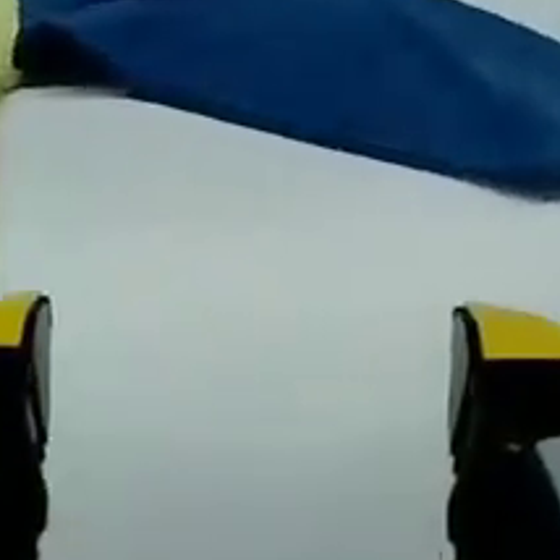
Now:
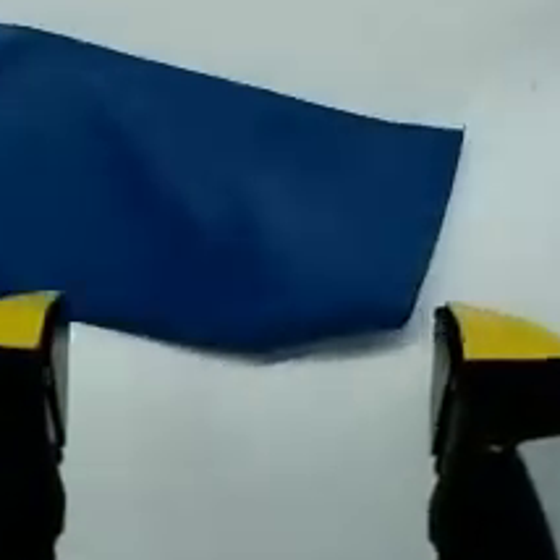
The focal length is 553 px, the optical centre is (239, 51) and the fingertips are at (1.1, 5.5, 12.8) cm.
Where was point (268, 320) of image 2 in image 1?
[531, 178]
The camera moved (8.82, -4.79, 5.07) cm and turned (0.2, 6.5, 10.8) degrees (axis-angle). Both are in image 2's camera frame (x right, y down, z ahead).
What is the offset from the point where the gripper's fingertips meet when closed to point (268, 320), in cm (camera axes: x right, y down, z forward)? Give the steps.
Same point in image 1: (531, 178)
Lens distortion: too large to triangulate
Depth by eye ≈ 14.3 cm
Right of the camera ≈ 0.8 cm
Down from the camera ≈ 7.6 cm
From the fingertips = (right, down, depth) − fingertips = (0.8, 7.6, 14.3) − (1.1, 5.5, 12.8) = (-0.3, 2.1, 1.5) cm
If I closed now, would that point be between the fingertips? no
